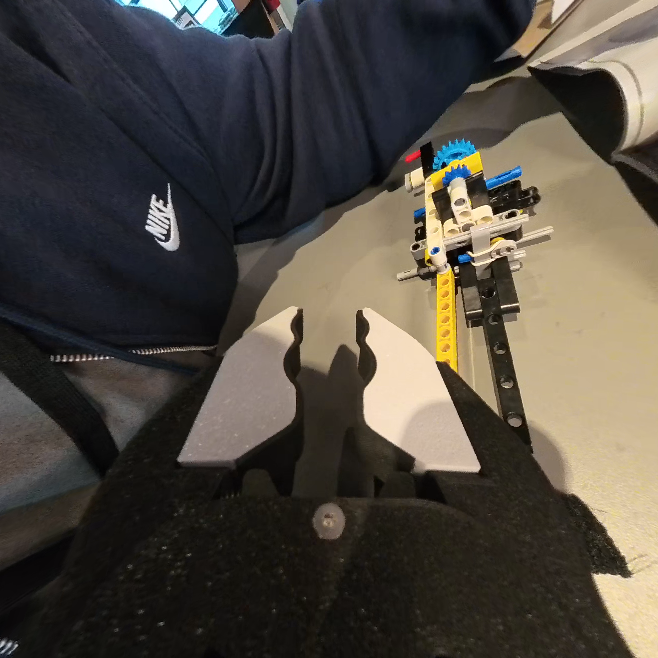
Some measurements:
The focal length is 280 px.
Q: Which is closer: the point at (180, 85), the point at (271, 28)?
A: The point at (180, 85)
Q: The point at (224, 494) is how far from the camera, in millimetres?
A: 62 mm
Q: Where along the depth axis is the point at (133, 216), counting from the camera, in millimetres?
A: 196 mm
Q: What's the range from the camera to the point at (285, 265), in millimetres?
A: 298 mm
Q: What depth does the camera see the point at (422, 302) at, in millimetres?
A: 182 mm
